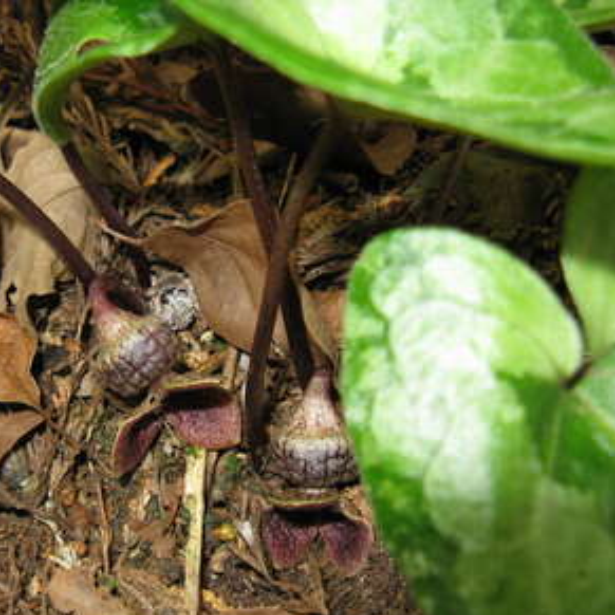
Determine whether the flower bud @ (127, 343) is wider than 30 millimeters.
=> no
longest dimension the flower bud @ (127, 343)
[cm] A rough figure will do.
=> About 2 centimeters.
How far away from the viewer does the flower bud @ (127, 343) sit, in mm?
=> The camera is 211 millimeters from the flower bud @ (127, 343).
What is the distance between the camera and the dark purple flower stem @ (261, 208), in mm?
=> Maybe 191 millimeters.
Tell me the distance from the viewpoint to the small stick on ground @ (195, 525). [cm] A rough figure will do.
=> About 21 centimeters.
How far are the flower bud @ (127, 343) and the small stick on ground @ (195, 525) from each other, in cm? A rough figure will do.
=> Roughly 3 centimeters in a straight line.
